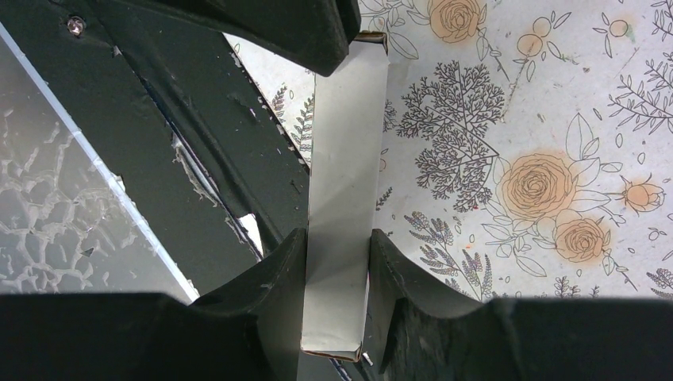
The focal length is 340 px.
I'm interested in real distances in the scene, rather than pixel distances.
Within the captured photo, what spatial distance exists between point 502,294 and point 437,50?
153 millimetres

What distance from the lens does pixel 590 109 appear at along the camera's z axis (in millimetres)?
184

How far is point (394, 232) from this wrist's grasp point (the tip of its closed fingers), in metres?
0.076

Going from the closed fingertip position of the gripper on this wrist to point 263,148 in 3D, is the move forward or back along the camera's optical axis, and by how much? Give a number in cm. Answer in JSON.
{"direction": "forward", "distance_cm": 6.8}

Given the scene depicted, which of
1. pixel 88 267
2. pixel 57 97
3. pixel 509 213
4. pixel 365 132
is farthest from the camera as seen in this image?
pixel 88 267

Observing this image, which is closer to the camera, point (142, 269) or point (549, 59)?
point (549, 59)

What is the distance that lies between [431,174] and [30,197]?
288 mm

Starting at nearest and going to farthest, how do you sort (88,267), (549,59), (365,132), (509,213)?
(365,132) → (549,59) → (509,213) → (88,267)

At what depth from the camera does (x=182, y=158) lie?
8.85 inches

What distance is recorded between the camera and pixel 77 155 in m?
0.236

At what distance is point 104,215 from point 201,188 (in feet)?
0.267

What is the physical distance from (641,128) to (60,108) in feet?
1.166

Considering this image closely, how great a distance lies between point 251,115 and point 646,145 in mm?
224

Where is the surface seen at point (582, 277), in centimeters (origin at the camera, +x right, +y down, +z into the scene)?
(14.6, 5.0, 20.4)

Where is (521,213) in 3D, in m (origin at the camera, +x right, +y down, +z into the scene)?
(0.107, 0.012, 0.202)

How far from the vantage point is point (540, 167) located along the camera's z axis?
0.637 ft

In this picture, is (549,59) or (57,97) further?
(57,97)

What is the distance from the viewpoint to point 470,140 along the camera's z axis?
7.77 inches

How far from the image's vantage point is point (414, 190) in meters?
0.209

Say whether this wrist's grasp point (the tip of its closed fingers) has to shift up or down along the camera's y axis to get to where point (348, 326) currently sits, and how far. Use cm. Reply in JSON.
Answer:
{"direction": "down", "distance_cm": 3.8}

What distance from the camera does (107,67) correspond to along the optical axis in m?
0.219

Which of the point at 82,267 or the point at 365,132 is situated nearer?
the point at 365,132

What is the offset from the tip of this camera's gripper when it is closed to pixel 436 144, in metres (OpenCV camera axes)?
(0.057, -0.047, 0.052)

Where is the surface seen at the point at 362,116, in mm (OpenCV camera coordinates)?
(8, -28, 125)

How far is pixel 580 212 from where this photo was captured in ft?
0.643

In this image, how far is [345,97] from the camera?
0.124 meters

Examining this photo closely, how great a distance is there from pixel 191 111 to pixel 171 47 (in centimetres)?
4.1
